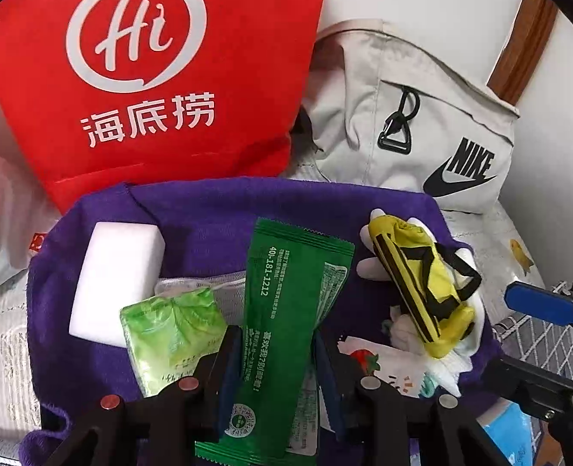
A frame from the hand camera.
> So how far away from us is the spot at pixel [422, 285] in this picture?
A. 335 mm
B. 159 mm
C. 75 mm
B
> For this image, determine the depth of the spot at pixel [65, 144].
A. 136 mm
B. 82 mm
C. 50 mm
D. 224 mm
A
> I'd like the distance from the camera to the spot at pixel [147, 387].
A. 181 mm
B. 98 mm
B
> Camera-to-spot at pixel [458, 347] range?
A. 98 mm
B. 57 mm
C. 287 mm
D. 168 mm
D
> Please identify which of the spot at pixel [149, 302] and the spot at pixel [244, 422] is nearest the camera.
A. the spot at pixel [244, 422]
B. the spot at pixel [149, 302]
A
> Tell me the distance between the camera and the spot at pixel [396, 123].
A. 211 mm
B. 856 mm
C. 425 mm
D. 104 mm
A
